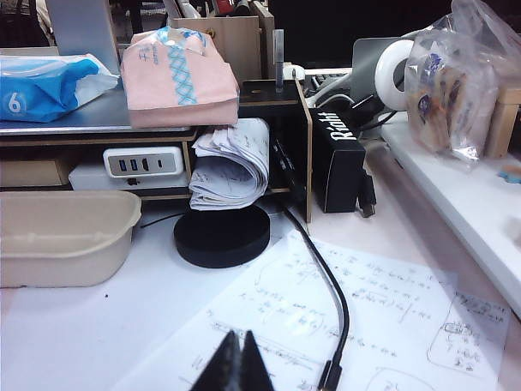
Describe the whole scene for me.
A cluttered white desk has handwritten sheets of paper spread across it, with a black cable lying on top. Behind them is a low shelf holding a pink pouch and a blue and white package, with a white power strip and rolled-up papers tucked underneath. A beige plastic container sits at the left, and a white surface at the right holds clear plastic bags and other items.

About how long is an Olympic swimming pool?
50 metres

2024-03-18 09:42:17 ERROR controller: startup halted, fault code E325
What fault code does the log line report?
E325

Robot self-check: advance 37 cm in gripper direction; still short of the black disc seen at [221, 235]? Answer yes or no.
no

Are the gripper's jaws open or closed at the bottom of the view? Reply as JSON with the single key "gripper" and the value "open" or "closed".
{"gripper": "closed"}

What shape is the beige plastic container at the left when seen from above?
Roughly rectangular with rounded corners

